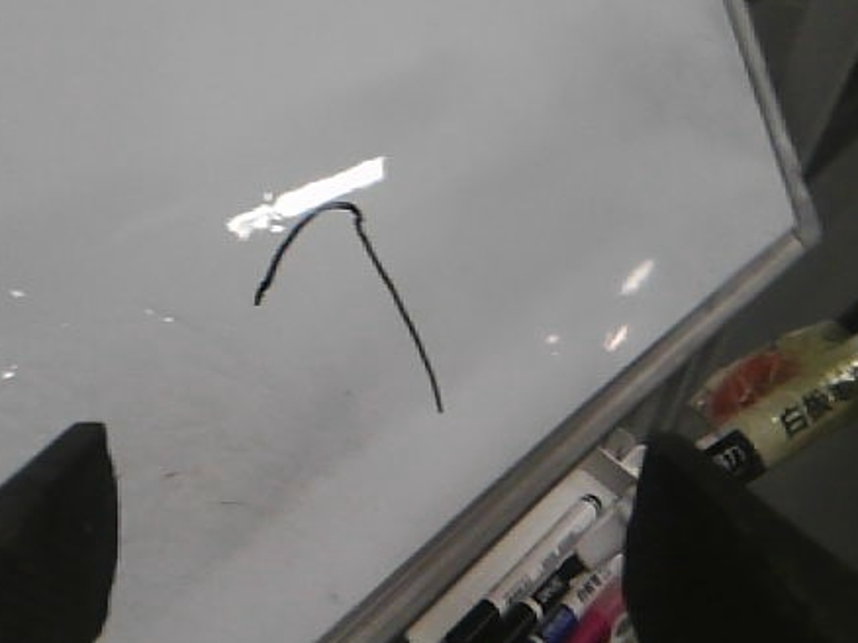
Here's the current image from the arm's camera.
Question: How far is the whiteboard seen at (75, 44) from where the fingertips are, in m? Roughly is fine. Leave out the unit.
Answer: 0.23

